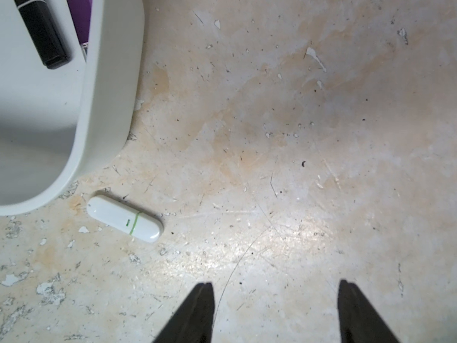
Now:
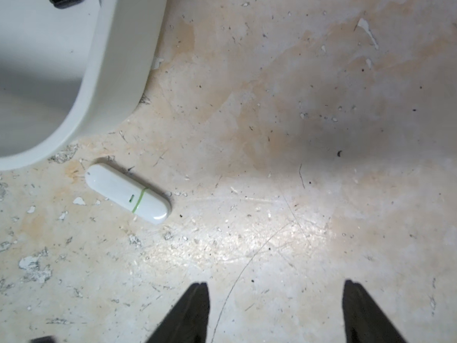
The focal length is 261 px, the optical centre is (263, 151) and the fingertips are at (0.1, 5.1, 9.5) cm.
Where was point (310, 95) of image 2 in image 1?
[272, 117]
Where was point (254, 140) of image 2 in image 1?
[228, 161]
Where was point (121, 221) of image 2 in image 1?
[121, 243]
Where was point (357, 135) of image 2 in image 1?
[317, 146]
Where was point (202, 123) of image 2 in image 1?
[182, 151]
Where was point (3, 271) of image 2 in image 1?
[23, 298]
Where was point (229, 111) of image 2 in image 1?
[204, 138]
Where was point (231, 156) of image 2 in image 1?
[210, 176]
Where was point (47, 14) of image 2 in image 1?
[42, 74]
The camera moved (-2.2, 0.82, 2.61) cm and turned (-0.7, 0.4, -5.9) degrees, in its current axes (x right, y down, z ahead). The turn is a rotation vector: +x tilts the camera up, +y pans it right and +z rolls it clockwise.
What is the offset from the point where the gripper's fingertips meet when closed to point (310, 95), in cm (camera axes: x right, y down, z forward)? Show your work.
Same point in image 1: (272, 117)
Lens distortion: small
With the camera's turn undone = (272, 117) rotated by (0.7, -0.4, 5.9) degrees = (274, 115)
Disparity in x = 274 - 310 = -36 px
Pixels from centre = 274 - 263 = 11 px
Depth = (focal length · move right - pixels from centre · move ahead) / disparity = (261 · (-2.2) - 11 · 2.61) / (-36) = (-574.2 - 28.71) / (-36) = -602.91 / (-36) = 16.7 cm
Right of the camera ≈ 3.0 cm
Down from the camera ≈ -3.4 cm
Offset = (right, down, depth) - fingertips = (3.0, -3.4, 16.7) - (0.1, 5.1, 9.5) = (2.9, -8.5, 7.2) cm
Would the fingertips close on that exact spot? no
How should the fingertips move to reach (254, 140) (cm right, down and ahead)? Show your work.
Same point in image 1: (228, 161)
Lens distortion: small
With the camera's turn undone = (228, 161) rotated by (0.7, -0.4, 5.9) degrees = (225, 154)
Disparity in x = 225 - 254 = -29 px
Pixels from centre = 225 - 263 = -38 px
Depth = (focal length · move right - pixels from centre · move ahead) / disparity = (261 · (-2.2) - (-38) · 2.61) / (-29) = (-574.2 - (-99.18)) / (-29) = -475.02 / (-29) = 16.4 cm
Right of the camera = (x - centre x) · depth / focal length = (254 - 263) · 16.4 / 261 = -0.6 cm
Down from the camera = (y - centre y) · depth / focal length = (140 - 151) · 16.4 / 261 = -0.7 cm
Offset = (right, down, depth) - fingertips = (-0.6, -0.7, 16.4) - (0.1, 5.1, 9.5) = (-0.7, -5.8, 6.9) cm
Would the fingertips close on that exact spot? no
